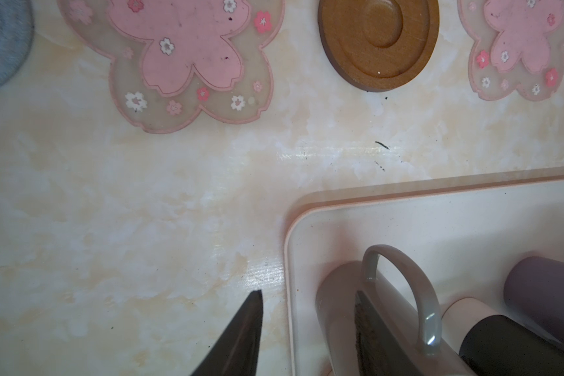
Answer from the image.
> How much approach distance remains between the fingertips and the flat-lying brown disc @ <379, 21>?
Approximately 16.8 cm.
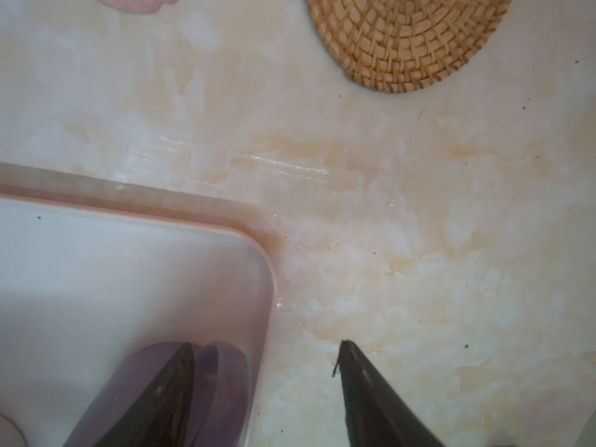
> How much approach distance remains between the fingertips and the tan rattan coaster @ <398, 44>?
Approximately 8.5 cm.
